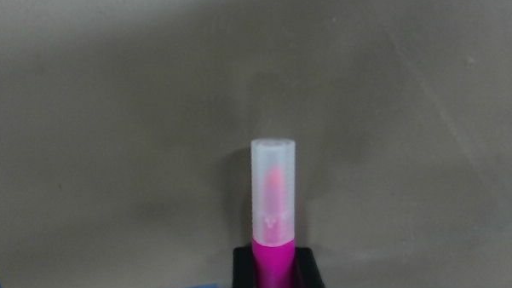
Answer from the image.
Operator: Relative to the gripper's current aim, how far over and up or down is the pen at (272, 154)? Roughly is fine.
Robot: 0 centimeters left / 5 centimeters up
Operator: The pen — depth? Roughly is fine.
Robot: about 14 centimeters
